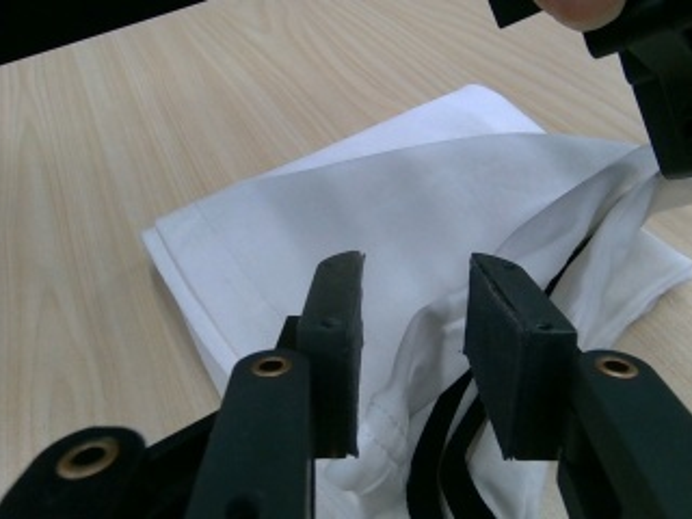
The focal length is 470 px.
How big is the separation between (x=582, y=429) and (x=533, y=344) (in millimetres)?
14

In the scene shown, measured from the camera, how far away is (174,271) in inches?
8.39

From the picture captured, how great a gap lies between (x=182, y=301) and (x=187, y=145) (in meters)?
0.11

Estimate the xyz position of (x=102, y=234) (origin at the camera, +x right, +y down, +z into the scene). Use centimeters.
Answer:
(-12.0, -1.2, 23.9)

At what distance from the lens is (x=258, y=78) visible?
0.31 meters

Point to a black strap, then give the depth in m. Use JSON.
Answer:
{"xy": [444, 431], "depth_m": 0.155}

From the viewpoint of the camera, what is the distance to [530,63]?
0.936ft

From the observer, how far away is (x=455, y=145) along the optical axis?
22.1 centimetres

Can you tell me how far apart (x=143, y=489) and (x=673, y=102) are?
140mm

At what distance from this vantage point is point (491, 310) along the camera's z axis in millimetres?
85

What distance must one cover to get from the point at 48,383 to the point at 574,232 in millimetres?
211

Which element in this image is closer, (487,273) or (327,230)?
(487,273)

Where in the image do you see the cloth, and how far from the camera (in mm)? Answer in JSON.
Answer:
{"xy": [347, 204], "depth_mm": 218}

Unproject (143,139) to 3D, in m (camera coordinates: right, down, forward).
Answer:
(-0.118, -0.070, 0.281)

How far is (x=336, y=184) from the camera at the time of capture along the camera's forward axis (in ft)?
0.73

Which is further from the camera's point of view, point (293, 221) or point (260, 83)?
point (260, 83)

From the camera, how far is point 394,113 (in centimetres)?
27.0

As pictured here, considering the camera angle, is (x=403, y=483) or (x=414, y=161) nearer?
(x=403, y=483)

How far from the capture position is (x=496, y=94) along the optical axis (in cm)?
25.2
